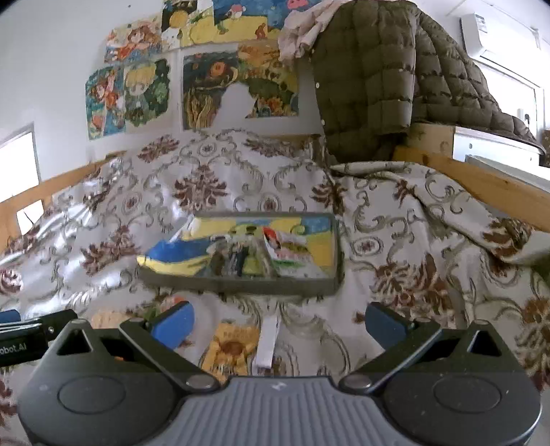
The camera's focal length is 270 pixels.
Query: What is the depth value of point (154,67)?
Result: Roughly 102.7 centimetres from the viewpoint.
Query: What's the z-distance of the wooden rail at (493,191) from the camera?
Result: About 32.7 centimetres from the camera.
